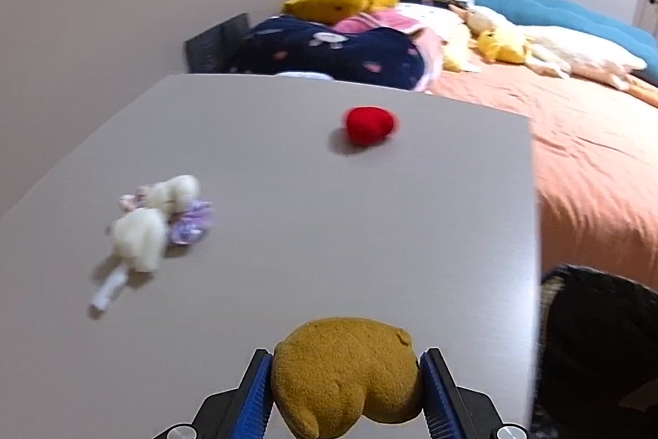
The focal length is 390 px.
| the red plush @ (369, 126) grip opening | 48mm |
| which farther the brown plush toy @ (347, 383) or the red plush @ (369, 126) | the red plush |
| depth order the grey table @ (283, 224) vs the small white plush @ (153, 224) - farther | the grey table |
